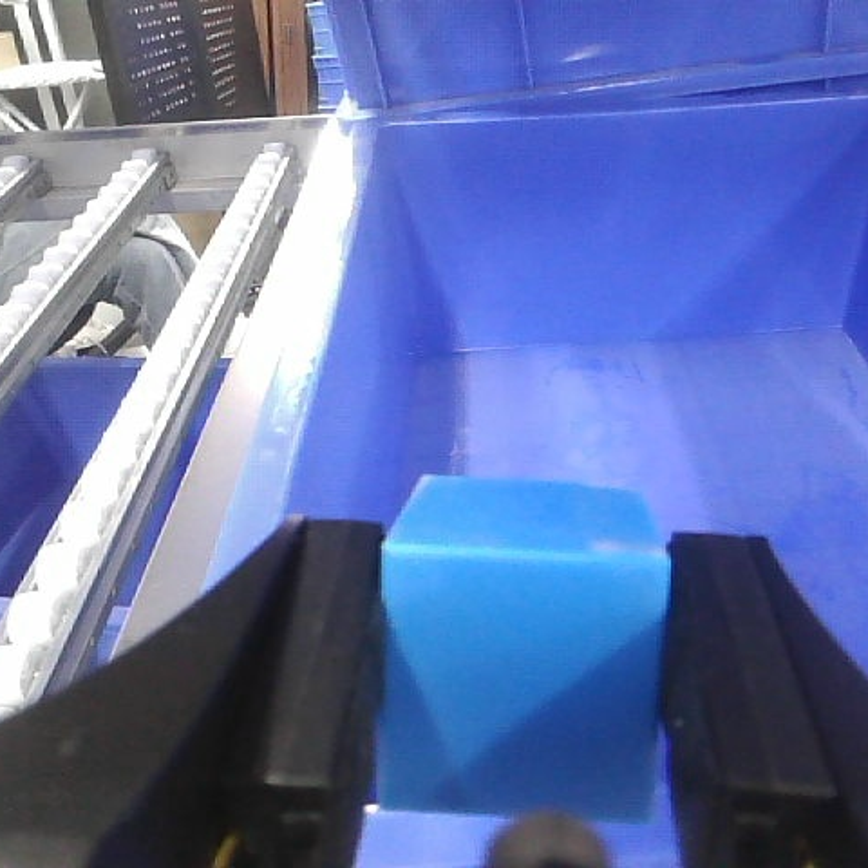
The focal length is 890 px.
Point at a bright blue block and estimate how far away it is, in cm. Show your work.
Position in the image: (521, 633)
Endpoints: (513, 813), (529, 482)
Size in the image = sqrt((529 - 513)^2 + (813 - 482)^2) = 331 px
Real size ≈ 4.1 cm
Distance = focal length * real size / size in the image = 890 * 4.1 / 331 = 11.0 cm
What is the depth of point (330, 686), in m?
0.084
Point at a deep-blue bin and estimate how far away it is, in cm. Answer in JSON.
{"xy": [706, 434], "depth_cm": 55.3}
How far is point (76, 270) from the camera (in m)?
0.811
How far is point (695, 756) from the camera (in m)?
0.085
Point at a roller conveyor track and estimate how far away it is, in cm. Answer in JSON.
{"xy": [147, 400], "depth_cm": 62.6}
